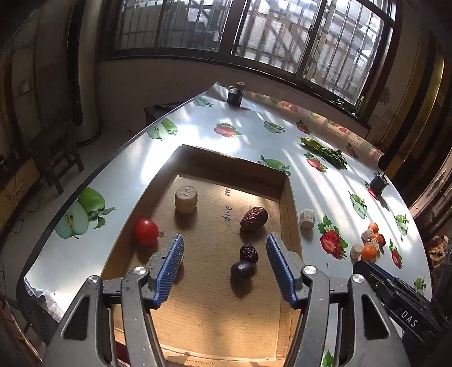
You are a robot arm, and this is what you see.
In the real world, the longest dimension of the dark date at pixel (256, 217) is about 4 cm.
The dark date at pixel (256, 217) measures 3 cm across.
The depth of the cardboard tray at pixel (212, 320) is 15 cm.
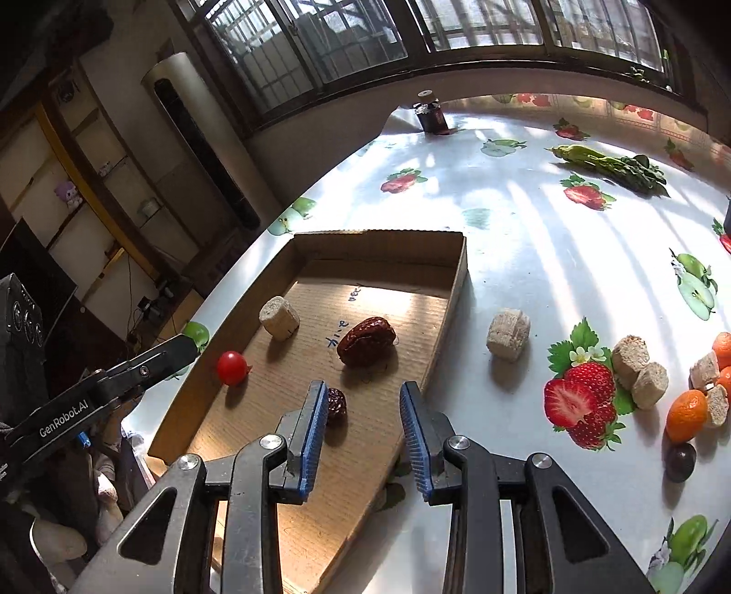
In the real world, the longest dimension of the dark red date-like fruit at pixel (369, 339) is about 4 cm.
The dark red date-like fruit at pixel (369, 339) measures 3 cm across.
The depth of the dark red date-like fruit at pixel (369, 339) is 20 cm.
